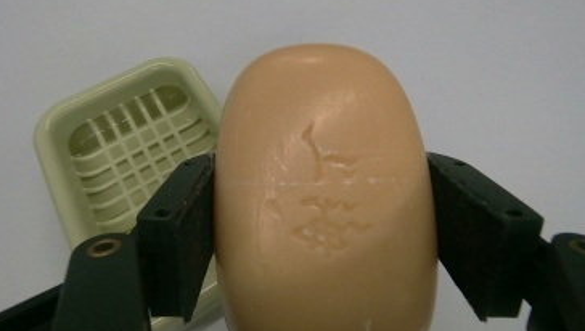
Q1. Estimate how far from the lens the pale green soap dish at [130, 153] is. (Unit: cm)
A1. 17.4 cm.

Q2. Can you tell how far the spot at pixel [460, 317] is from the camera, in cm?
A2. 16.2 cm.

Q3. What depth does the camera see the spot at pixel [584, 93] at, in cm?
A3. 21.5 cm.

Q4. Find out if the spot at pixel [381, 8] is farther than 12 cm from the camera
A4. Yes.

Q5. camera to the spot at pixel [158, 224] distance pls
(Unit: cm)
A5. 6.5 cm.

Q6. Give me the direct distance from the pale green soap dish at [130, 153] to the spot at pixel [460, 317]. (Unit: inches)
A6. 6.9 in.

